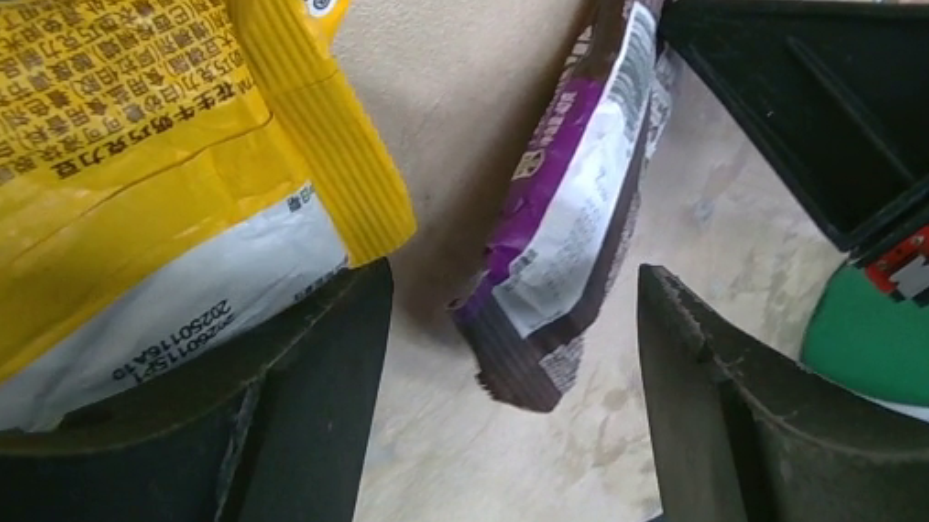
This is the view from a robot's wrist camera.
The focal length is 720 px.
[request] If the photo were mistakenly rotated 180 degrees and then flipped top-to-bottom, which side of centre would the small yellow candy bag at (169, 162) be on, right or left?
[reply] right
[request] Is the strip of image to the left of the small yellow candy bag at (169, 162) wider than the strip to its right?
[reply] no
